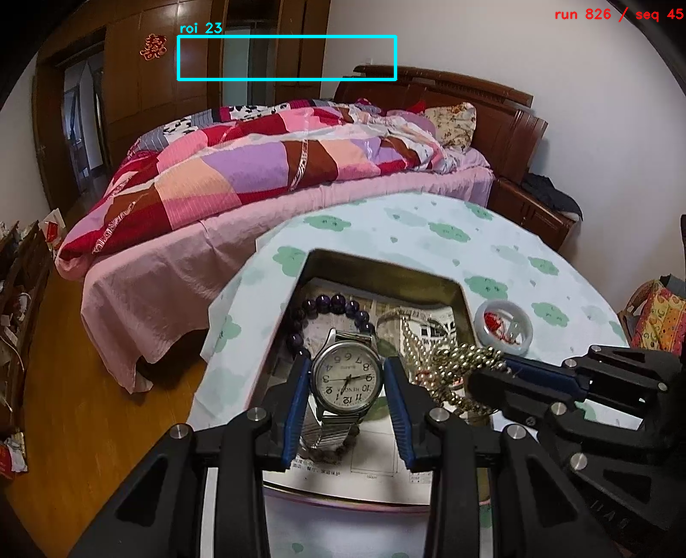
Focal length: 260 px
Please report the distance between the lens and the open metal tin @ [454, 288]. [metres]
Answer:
0.239 m
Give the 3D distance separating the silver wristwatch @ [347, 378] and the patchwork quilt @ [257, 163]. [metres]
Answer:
0.747 m
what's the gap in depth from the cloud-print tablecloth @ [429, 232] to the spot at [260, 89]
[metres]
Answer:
2.225 m
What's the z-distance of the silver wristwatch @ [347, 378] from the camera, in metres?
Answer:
0.114 m
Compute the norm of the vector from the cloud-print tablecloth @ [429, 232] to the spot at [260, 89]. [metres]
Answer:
3.446 m
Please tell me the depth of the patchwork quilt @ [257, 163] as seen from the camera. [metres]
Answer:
0.700 m
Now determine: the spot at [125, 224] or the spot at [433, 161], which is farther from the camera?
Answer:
the spot at [433, 161]
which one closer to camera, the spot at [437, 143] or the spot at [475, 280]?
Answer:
the spot at [475, 280]
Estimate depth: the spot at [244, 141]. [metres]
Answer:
0.796 m
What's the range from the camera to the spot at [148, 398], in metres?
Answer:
0.665 m
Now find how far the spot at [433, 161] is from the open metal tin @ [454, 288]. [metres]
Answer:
1.071 m
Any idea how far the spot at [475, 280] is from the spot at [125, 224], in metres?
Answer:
0.781 m
